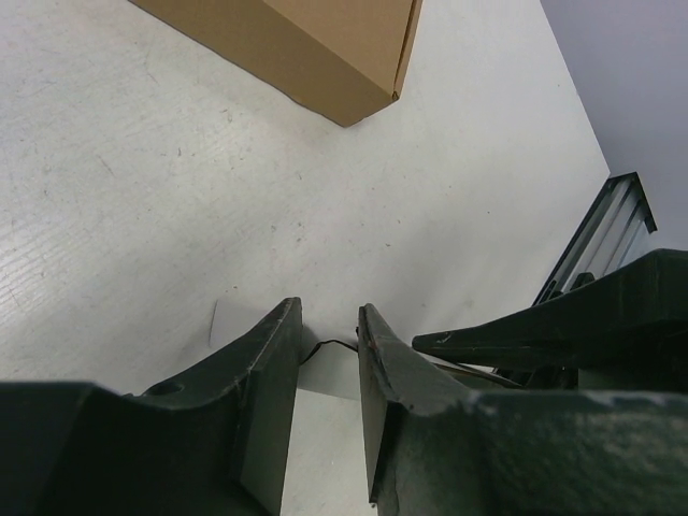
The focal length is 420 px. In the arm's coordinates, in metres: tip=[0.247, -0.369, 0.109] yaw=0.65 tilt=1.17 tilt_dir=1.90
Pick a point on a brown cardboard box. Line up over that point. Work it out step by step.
Brown cardboard box: at (335, 54)
Spot straight below the gripper: (229, 319)
Offset right in the picture: about 0.028 m
Offset up in the picture: about 0.137 m
Picture right, in the arm's axes = (cos(yaw), sin(yaw)) = (cos(0.65), sin(0.65)) = (0.796, 0.605)
Picture up, in the arm's axes = (-sin(yaw), cos(yaw)) = (-0.605, 0.796)
Move = offset right * picture right + offset up * picture up = 0.028 * (0.796, 0.605) + 0.137 * (-0.605, 0.796) = (-0.061, 0.126) m
Target = tip + move = (0.247, -0.369) + (-0.061, 0.126) = (0.186, -0.243) m
Distance to move = sqrt((-0.061)^2 + 0.126^2) = 0.140 m
Lined up before moving (within 0.02 m)? 0.140 >= 0.02, so no
